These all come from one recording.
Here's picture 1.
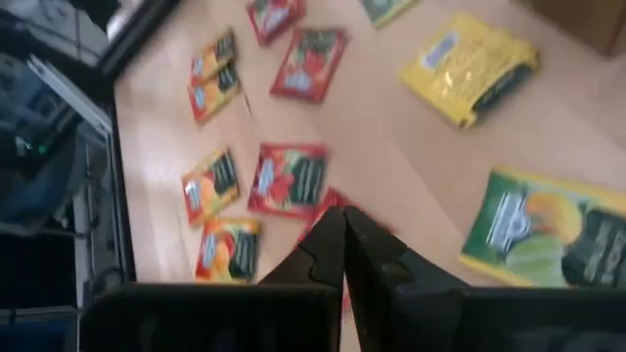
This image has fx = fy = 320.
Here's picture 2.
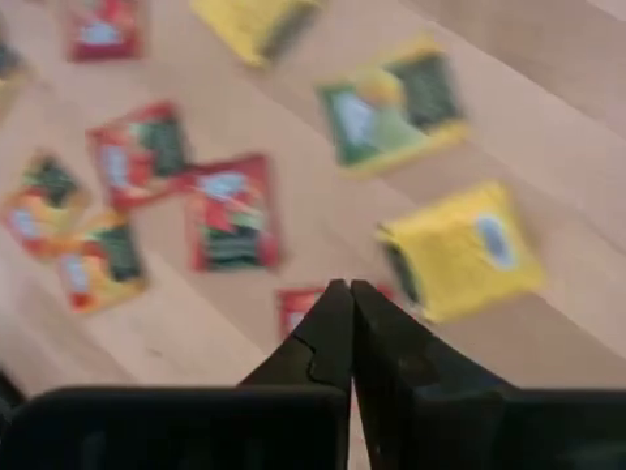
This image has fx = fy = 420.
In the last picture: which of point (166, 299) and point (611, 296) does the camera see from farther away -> point (166, 299)
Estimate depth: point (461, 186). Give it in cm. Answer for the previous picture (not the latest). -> 20.8
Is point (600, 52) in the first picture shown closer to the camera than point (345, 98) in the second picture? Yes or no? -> Yes
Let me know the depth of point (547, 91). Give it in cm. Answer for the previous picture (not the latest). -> 19.5
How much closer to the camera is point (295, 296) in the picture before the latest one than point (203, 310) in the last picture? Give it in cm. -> 27.2
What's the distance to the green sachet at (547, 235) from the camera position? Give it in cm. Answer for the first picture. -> 17.2
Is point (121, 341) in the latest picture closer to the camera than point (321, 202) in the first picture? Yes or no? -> No
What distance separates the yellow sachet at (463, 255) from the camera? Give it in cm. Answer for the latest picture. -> 24.8
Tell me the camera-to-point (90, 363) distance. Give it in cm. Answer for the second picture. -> 34.2
